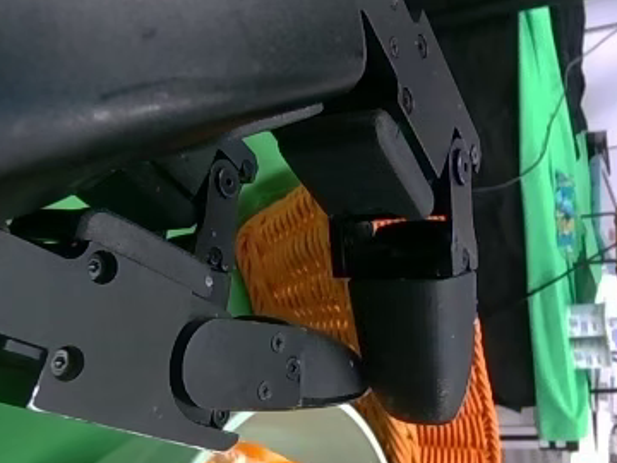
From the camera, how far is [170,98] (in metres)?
0.08

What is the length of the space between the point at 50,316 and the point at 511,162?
35.54 inches

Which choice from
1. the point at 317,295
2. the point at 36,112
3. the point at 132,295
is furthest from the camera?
the point at 317,295

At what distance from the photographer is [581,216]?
3.949 ft

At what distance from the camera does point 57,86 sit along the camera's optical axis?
68 millimetres

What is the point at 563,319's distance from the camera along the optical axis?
3.231 ft

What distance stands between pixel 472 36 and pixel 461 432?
578mm

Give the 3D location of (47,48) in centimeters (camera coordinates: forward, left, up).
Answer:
(6.7, 2.5, 1.7)

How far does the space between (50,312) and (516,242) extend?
0.93m

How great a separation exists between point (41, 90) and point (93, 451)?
234 mm

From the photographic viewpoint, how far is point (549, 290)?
97.0 centimetres

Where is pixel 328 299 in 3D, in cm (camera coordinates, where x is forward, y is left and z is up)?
(34.9, -1.1, -3.5)

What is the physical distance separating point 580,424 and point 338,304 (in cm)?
82.2

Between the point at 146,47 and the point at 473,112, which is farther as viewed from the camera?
the point at 473,112

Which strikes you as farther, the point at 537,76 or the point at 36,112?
the point at 537,76

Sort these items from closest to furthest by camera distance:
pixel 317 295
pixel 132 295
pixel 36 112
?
pixel 36 112
pixel 132 295
pixel 317 295

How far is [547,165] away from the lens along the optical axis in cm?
97.3

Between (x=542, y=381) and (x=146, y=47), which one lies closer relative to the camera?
(x=146, y=47)

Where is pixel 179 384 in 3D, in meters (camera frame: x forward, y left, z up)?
(0.104, 0.020, -0.024)

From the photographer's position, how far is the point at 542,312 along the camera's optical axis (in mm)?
976

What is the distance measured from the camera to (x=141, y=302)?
102 millimetres

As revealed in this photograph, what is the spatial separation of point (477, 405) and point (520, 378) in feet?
1.81

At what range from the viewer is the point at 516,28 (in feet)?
2.87
